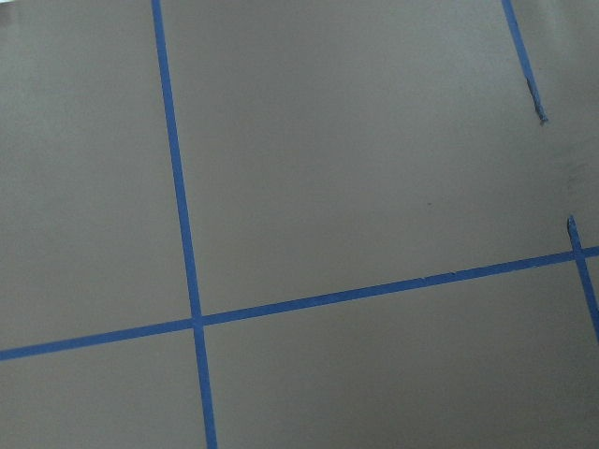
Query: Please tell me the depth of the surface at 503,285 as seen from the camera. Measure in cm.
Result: 45.3 centimetres
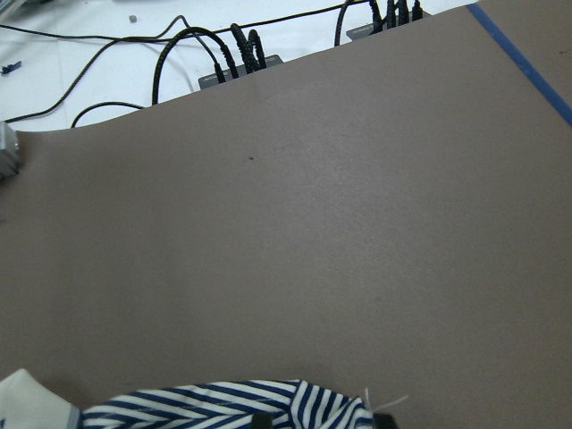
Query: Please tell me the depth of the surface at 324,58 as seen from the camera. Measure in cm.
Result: 33.1 centimetres
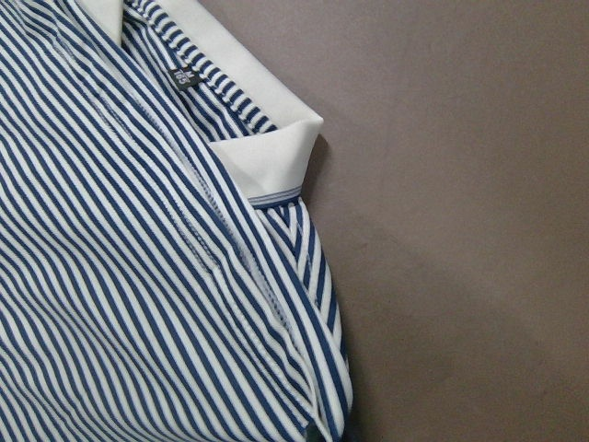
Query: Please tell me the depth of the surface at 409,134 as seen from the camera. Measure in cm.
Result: 22.4 centimetres
